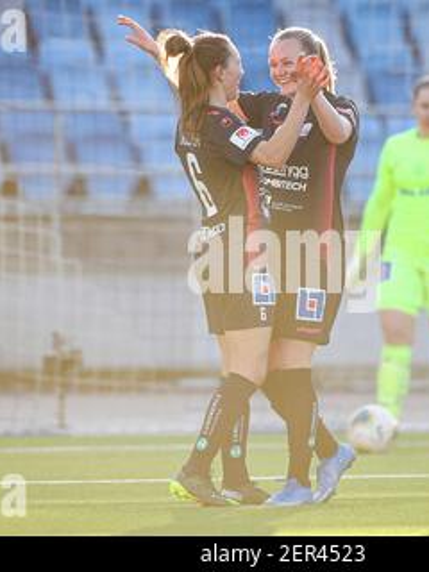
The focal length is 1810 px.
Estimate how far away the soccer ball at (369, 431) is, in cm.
914.8
